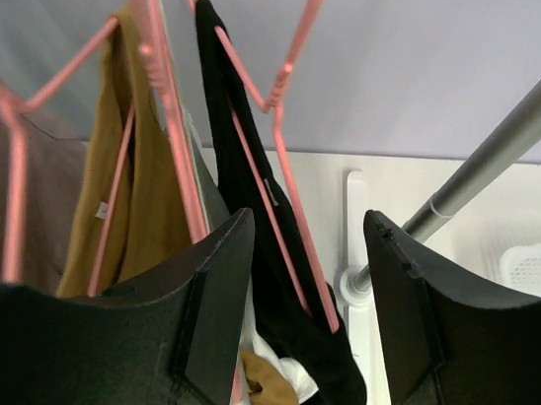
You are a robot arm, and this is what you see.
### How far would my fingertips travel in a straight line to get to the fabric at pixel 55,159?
The fingertips are 33.2 centimetres from the fabric at pixel 55,159.

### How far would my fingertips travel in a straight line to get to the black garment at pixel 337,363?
The fingertips are 9.4 centimetres from the black garment at pixel 337,363.

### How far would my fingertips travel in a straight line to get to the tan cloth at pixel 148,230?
The fingertips are 18.7 centimetres from the tan cloth at pixel 148,230.

